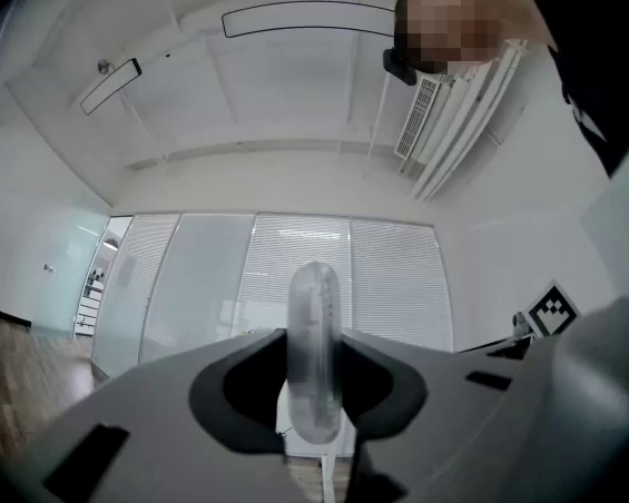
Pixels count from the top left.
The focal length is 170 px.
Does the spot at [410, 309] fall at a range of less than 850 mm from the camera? No.
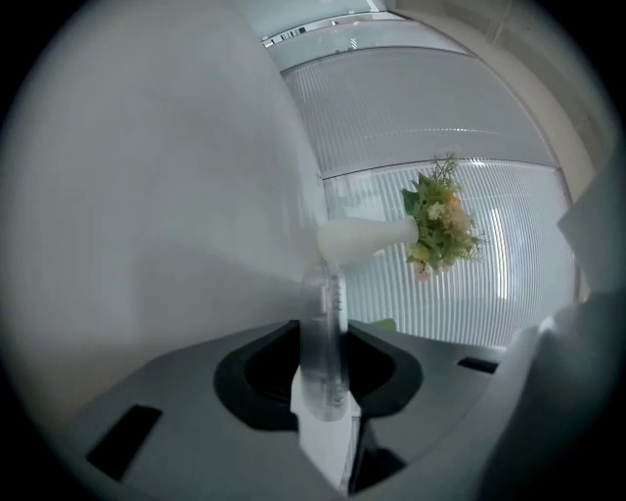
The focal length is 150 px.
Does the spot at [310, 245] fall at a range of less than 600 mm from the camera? Yes.
